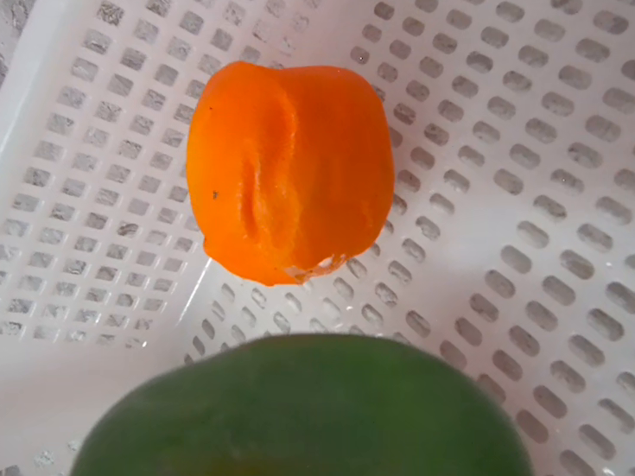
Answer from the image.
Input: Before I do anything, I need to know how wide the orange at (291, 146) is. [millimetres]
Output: Close to 69 mm.
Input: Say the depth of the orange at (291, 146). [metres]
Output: I'd say 0.174 m.
